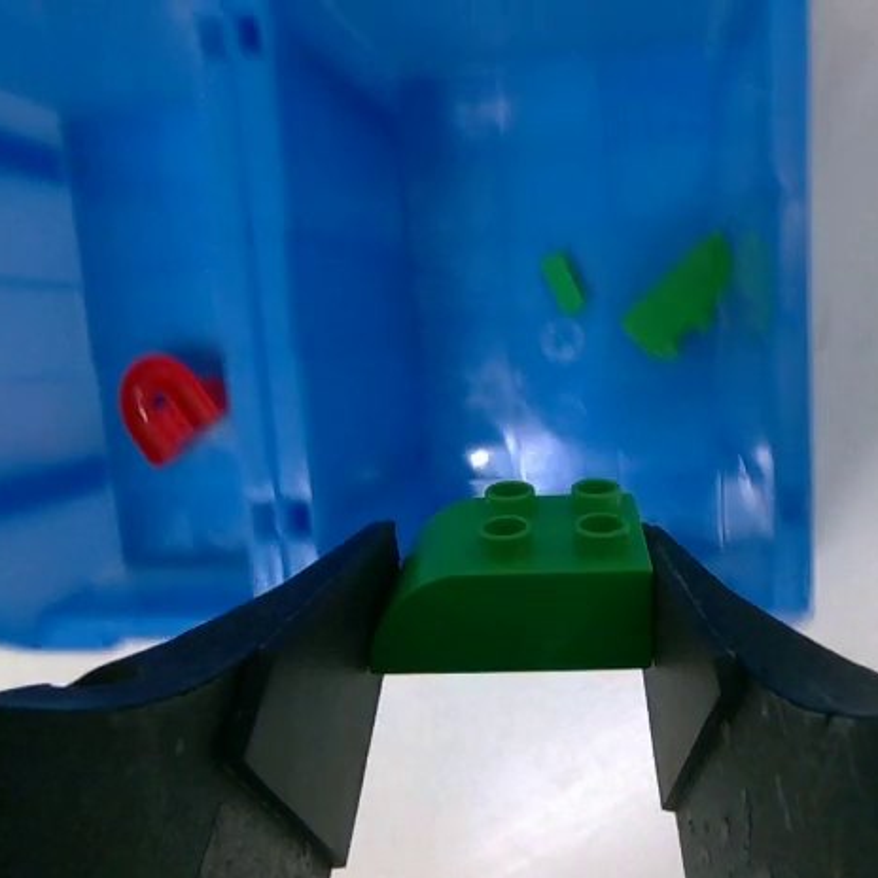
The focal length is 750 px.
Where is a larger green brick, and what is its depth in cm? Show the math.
Location: (523, 581)
Opposite edges: (401, 578), (651, 573)
Apparent size = sqrt((651 - 401)^2 + (578 - 573)^2) = 250 px
True size ≈ 4.2 cm
Distance = focal length * true size / apparent size = 750 * 4.2 / 250 = 12.6 cm
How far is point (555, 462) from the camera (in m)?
0.317
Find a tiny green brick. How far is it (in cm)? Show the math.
Location: (557, 269)
Opposite edges: (550, 254), (577, 313)
Apparent size = sqrt((577 - 550)^2 + (313 - 254)^2) = 65 px
True size ≈ 2.6 cm
Distance = focal length * true size / apparent size = 750 * 2.6 / 65 = 30.0 cm
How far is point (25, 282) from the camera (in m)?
0.301
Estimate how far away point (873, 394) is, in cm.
29.9
